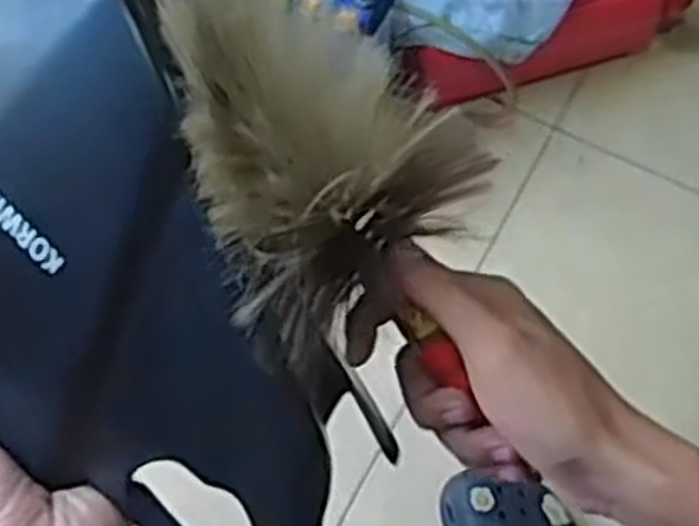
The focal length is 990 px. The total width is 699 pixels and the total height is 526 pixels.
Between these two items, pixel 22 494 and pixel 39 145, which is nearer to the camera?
pixel 39 145

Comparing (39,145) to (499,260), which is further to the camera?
(499,260)

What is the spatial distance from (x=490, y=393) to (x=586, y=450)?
4.2 centimetres

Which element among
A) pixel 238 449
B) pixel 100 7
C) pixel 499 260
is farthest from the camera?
pixel 499 260

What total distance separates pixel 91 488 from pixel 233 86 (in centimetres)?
19.6

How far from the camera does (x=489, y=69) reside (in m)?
1.071

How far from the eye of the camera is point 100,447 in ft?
1.409

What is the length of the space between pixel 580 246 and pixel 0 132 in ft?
2.859

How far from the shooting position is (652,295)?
44.60 inches

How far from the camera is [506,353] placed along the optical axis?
38.9 centimetres

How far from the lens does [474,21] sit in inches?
41.59

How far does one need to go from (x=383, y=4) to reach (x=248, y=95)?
0.656 m

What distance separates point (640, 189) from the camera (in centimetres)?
115.7

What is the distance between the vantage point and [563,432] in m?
0.387

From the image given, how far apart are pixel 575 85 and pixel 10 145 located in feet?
2.999

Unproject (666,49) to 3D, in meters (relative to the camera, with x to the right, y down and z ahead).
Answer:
(0.390, -0.263, 1.202)

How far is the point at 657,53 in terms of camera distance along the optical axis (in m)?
1.199

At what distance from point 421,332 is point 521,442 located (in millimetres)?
60

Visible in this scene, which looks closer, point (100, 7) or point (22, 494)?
point (100, 7)

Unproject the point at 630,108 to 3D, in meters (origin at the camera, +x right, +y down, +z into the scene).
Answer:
(0.338, -0.185, 1.176)

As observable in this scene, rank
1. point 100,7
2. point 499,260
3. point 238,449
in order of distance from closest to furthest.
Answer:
point 100,7
point 238,449
point 499,260

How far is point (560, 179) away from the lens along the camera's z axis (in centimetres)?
116.4

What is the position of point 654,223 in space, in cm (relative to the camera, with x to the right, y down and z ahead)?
(35.4, -4.7, 114.8)
